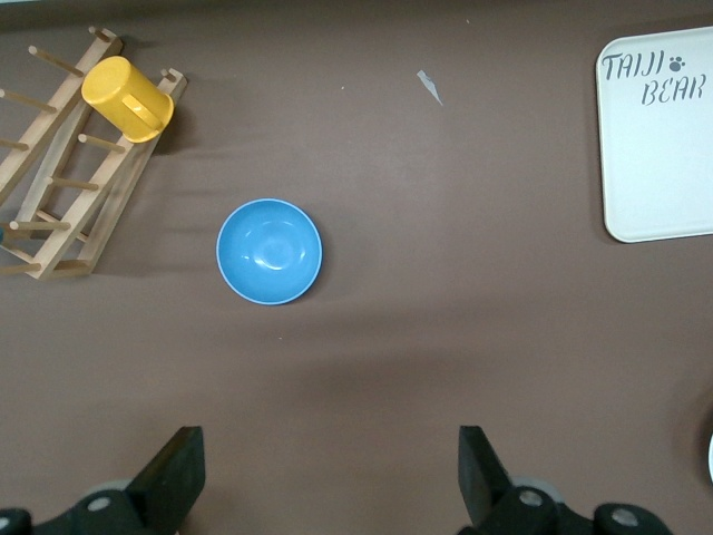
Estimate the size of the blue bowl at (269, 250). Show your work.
True size ≈ 13.8 cm
Opposite edges: (231, 214), (307, 289)
Size in pixels = √((307 − 231)² + (289 − 214)²) = 107 px
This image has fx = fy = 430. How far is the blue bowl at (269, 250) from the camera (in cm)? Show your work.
Depth = focal length × true size ÷ size in pixels = 430 × 13.8 ÷ 107 = 55.5 cm
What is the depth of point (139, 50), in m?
0.574
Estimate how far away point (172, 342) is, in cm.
60.9
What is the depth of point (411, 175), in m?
0.580
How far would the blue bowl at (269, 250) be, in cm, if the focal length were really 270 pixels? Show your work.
Depth = focal length × true size ÷ size in pixels = 270 × 13.8 ÷ 107 = 34.8 cm
